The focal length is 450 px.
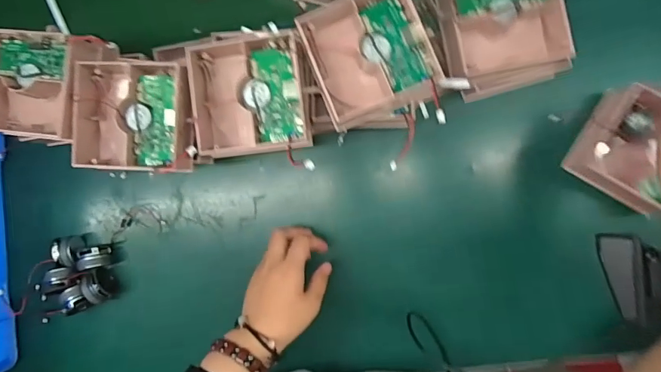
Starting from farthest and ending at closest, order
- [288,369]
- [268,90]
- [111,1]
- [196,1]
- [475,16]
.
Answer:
[196,1], [111,1], [288,369], [475,16], [268,90]

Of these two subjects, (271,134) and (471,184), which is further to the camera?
(471,184)

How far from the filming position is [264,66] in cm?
41.0

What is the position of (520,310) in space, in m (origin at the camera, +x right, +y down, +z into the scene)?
(0.243, 0.160, 0.620)

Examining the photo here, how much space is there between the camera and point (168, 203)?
55.1 centimetres

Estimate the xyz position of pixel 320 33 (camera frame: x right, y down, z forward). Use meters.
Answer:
(-0.010, -0.143, 0.418)

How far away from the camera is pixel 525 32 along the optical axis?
1.561 feet

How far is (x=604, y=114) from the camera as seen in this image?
0.512 m

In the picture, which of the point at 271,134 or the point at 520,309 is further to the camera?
the point at 520,309

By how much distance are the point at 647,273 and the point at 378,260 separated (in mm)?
315

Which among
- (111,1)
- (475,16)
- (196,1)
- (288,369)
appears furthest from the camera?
(196,1)

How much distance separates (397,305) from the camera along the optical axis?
2.073 feet

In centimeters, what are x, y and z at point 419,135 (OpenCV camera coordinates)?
(12.2, -7.1, 64.3)

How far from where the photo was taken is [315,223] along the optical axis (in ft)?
1.932

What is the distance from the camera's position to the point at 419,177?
651mm

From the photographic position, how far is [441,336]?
0.623 metres

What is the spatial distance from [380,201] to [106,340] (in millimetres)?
407

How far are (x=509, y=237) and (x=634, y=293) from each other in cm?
25.2

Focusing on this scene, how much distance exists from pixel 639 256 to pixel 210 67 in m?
0.402

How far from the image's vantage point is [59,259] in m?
0.518

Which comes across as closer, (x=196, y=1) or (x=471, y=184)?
(x=471, y=184)

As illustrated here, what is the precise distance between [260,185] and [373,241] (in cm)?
18.8

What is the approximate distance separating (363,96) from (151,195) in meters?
0.293
